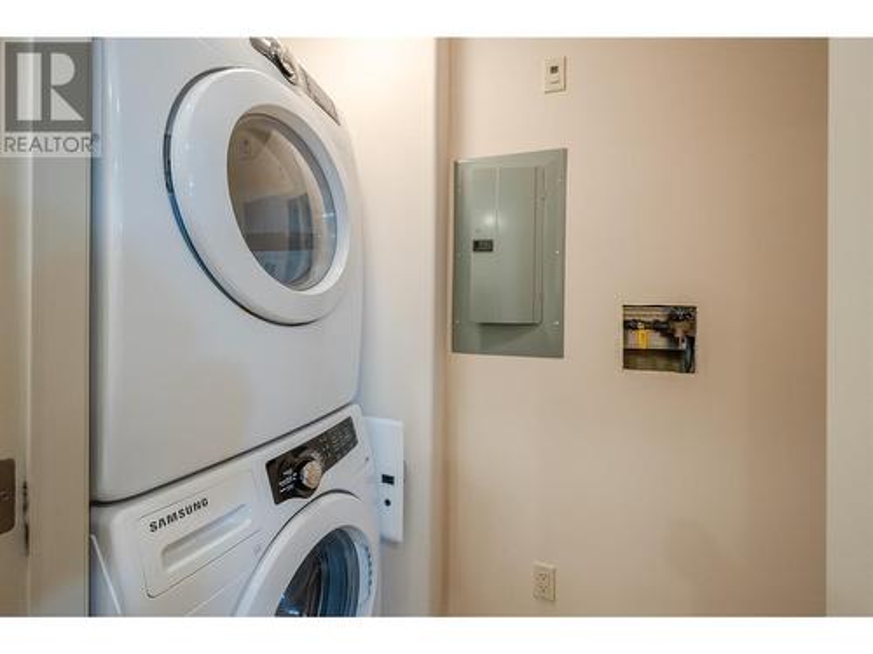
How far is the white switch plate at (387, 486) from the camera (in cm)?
111.3
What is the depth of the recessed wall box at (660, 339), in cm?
103.0
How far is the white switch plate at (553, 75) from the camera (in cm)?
111.3
